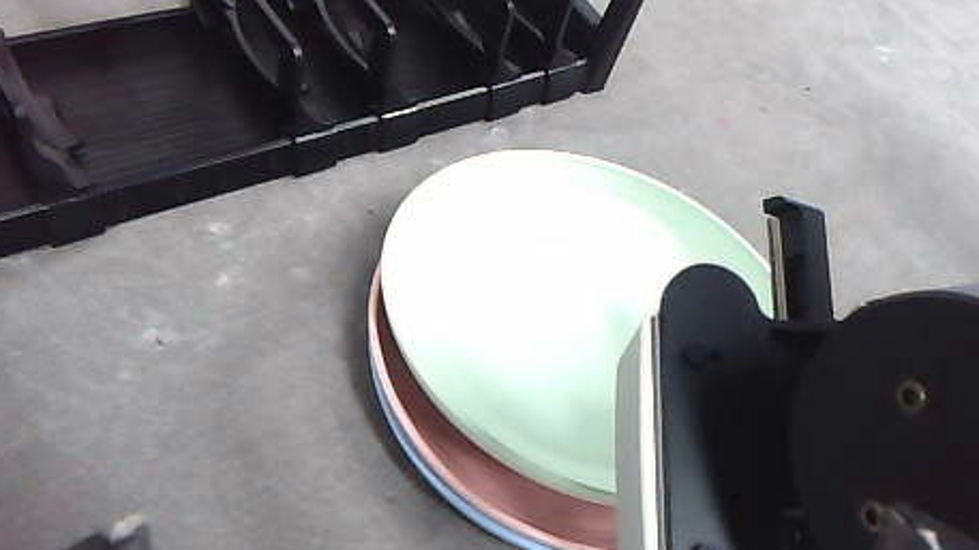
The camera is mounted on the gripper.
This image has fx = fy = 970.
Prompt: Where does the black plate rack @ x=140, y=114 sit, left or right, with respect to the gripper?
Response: Left

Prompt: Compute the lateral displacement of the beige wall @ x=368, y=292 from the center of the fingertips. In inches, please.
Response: Not in view

